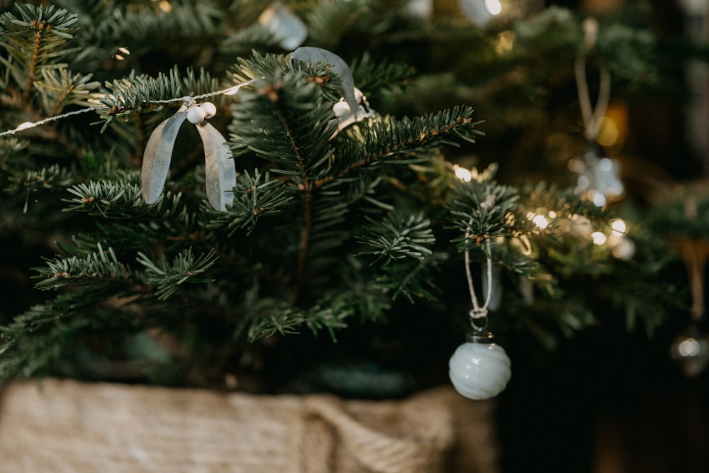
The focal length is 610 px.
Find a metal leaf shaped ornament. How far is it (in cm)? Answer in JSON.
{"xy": [212, 156], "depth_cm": 39.2}
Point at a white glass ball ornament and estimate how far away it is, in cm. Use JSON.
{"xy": [479, 367], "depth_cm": 42.4}
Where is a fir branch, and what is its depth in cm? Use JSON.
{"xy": [401, 140], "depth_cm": 38.8}
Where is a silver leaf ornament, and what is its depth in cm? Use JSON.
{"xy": [159, 155], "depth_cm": 39.2}
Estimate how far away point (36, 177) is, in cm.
41.4
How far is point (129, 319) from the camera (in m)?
0.518
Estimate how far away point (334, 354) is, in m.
0.591
